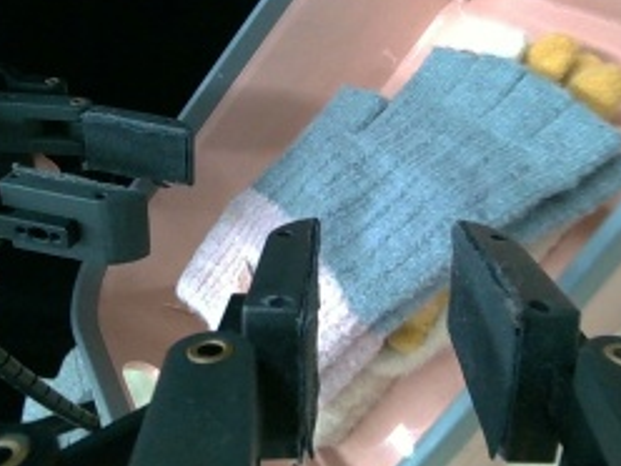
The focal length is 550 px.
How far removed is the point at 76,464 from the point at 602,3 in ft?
0.847

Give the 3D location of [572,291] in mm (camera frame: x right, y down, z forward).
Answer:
(61, 14, 125)

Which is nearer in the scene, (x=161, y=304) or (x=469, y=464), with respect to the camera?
(x=469, y=464)

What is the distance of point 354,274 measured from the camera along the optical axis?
177 millimetres

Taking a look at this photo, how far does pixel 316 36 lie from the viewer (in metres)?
0.268

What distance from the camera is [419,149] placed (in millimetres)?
197

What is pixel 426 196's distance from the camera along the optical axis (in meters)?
0.181

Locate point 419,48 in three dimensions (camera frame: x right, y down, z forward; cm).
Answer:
(6.1, -10.3, 29.9)

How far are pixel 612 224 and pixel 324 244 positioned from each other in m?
0.092

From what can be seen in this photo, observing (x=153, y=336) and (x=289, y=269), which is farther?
(x=153, y=336)

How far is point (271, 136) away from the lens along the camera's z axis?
28.8cm

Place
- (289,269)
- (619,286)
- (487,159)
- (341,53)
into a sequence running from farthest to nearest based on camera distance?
(341,53), (487,159), (619,286), (289,269)

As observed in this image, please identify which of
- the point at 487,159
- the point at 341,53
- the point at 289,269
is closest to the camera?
the point at 289,269

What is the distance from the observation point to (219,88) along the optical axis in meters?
0.260

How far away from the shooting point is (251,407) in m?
0.061

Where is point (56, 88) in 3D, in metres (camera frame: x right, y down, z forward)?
(-0.100, -0.057, 0.218)

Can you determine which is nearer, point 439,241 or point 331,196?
point 439,241

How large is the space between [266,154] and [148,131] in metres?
0.100

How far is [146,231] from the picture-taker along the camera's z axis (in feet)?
0.558

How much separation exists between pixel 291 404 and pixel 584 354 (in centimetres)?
3.9

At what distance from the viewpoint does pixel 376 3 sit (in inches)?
10.76

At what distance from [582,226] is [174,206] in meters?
0.190

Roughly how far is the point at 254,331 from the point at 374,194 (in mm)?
126
